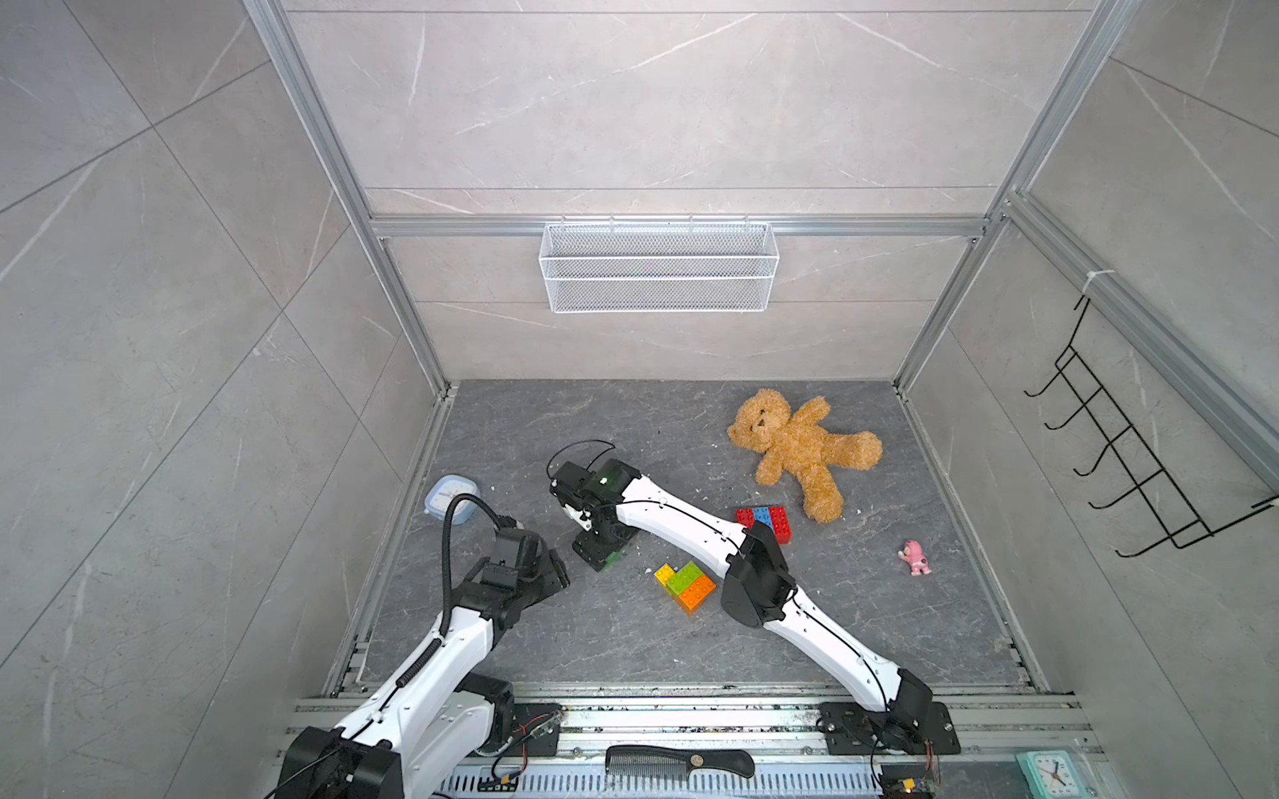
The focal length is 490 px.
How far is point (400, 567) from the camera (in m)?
0.93
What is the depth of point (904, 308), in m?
1.10
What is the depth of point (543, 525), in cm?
98.0
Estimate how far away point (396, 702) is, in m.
0.46
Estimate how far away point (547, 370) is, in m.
1.25
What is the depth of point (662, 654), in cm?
82.6
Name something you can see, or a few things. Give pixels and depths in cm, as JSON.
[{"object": "white wire mesh basket", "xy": [725, 273], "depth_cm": 90.0}, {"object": "pink small toy", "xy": [911, 551], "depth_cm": 91.9}, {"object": "black comb", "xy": [622, 758], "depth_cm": 72.7}]
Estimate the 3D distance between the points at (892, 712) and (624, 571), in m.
0.48
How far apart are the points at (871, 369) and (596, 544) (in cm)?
86.0
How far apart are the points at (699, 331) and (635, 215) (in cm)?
32.2
